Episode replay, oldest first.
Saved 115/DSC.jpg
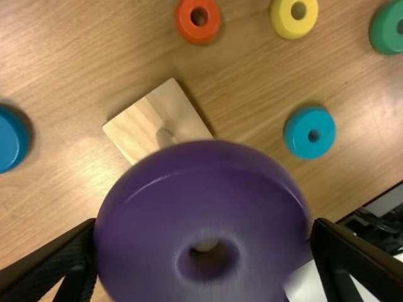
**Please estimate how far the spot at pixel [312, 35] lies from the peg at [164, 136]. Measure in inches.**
7.9

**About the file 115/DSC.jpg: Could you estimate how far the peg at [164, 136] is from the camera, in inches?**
8.9

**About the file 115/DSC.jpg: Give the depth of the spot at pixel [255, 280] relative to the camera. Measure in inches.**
3.4

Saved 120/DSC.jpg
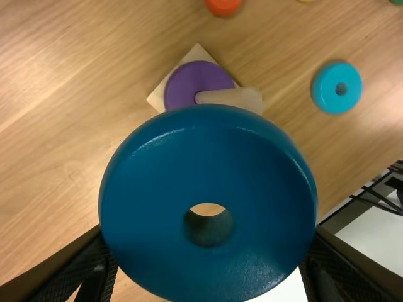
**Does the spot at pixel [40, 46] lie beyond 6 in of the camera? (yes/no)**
yes

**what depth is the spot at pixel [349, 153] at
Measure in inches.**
13.5

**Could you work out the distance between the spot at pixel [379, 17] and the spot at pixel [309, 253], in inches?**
14.3

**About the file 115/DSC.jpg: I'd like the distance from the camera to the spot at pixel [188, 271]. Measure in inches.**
3.3

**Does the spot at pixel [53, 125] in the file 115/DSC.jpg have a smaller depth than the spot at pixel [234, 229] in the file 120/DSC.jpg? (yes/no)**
no

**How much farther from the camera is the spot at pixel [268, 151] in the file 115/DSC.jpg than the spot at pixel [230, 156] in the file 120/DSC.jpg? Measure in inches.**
9.3

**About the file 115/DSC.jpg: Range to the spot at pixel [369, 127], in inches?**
12.7

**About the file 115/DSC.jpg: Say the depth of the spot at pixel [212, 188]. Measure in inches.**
3.0

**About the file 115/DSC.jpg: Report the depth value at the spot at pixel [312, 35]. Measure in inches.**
10.8

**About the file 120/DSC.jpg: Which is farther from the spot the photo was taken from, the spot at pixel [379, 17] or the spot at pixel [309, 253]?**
spot at pixel [379, 17]

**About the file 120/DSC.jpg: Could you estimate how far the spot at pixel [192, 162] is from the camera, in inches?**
2.6

